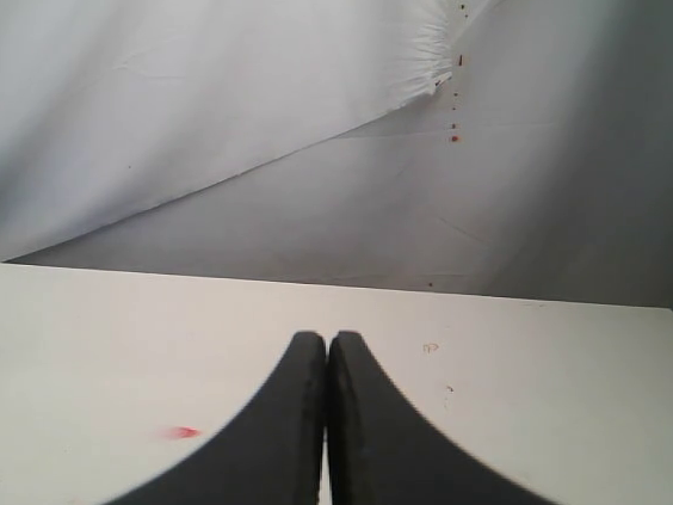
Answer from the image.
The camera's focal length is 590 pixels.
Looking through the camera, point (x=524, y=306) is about 0.676 m away.
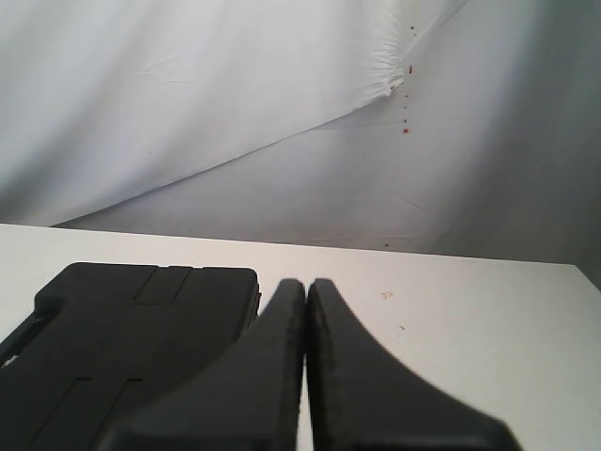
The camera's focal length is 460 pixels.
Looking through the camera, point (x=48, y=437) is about 0.303 m away.
